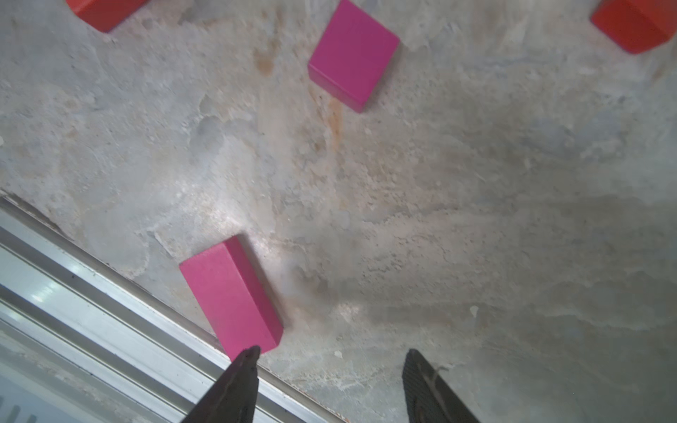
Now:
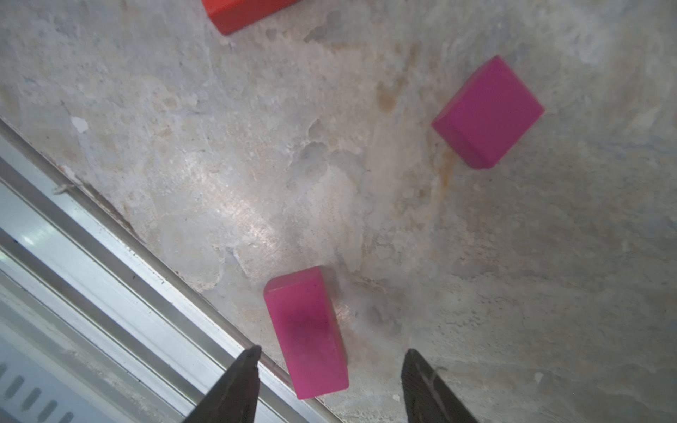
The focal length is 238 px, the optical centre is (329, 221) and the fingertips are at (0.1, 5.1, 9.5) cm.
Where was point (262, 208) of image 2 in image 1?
[172, 188]
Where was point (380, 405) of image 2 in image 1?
[325, 364]
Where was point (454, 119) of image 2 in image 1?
[316, 64]
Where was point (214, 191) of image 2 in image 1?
[126, 179]
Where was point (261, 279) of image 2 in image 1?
[185, 256]
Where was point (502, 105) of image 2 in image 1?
[358, 43]
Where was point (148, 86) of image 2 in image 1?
[48, 93]
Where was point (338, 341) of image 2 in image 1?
[267, 306]
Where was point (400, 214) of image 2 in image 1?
[301, 170]
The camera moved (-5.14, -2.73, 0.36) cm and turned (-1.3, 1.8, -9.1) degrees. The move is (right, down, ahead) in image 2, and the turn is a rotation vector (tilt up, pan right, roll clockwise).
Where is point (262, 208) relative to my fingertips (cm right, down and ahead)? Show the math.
Match in image 1: (172, 188)
Lens distortion: small
Without the rotation = (172, 188) rotated by (1.3, -1.8, 9.1) degrees = (168, 156)
Disparity in x = 168 - 262 = -94 px
Pixels from centre = 168 - 329 = -161 px
Depth = (focal length · move right - pixels from centre · move ahead) / disparity = (238 · (-5.14) - (-161) · 0.36) / (-94) = (-1223.32 - (-57.96)) / (-94) = -1165.36 / (-94) = 12.4 cm
Right of the camera = (x - centre x) · depth / focal length = (262 - 329) · 12.4 / 238 = -3.5 cm
Down from the camera = (y - centre y) · depth / focal length = (208 - 221) · 12.4 / 238 = -0.7 cm
From the fingertips = (right, down, depth) - fingertips = (-3.5, -0.7, 12.4) - (0.1, 5.1, 9.5) = (-3.6, -5.8, 2.9) cm
If I closed now, would that point be between the fingertips? no
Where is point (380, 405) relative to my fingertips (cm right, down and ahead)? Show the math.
Match in image 1: (325, 364)
Lens distortion: small
Without the rotation = (325, 364) rotated by (1.3, -1.8, 9.1) degrees = (296, 354)
Disparity in x = 296 - 380 = -84 px
Pixels from centre = 296 - 329 = -33 px
Depth = (focal length · move right - pixels from centre · move ahead) / disparity = (238 · (-5.14) - (-33) · 0.36) / (-84) = (-1223.32 - (-11.88)) / (-84) = -1211.44 / (-84) = 14.4 cm
Right of the camera ≈ 3.2 cm
Down from the camera ≈ 10.4 cm
From the fingertips = (right, down, depth) - fingertips = (3.2, 10.4, 14.4) - (0.1, 5.1, 9.5) = (3.1, 5.3, 4.9) cm
If I closed now, would that point be between the fingertips? no
